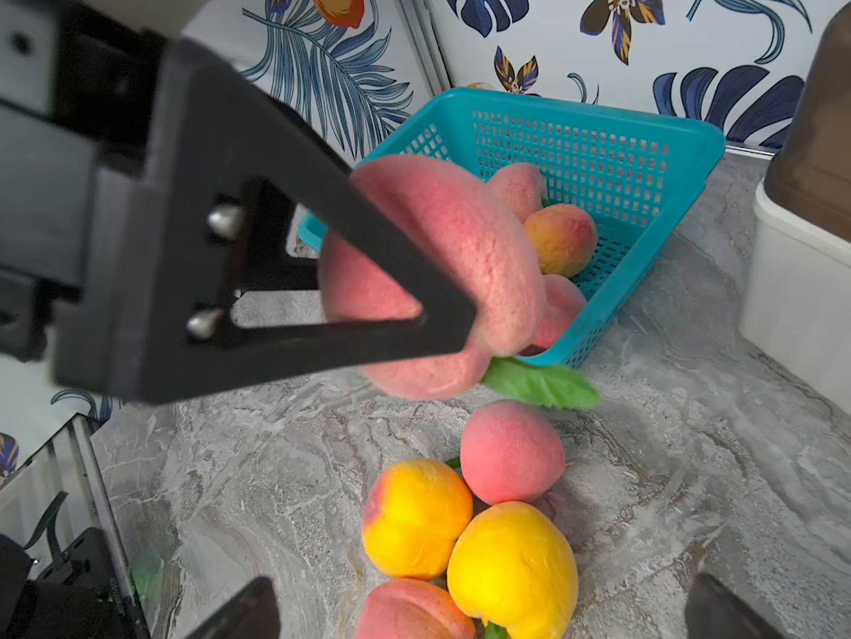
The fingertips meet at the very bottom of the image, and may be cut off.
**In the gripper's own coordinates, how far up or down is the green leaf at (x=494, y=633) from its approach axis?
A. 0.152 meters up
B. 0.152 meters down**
B.

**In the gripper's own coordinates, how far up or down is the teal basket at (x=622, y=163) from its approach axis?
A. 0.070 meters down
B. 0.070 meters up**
B.

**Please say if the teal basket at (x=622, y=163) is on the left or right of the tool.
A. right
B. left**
A.

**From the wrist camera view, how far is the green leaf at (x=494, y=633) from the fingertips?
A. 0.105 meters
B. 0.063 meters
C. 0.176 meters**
C.

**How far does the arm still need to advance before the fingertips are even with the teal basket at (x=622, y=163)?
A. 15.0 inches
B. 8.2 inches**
A.

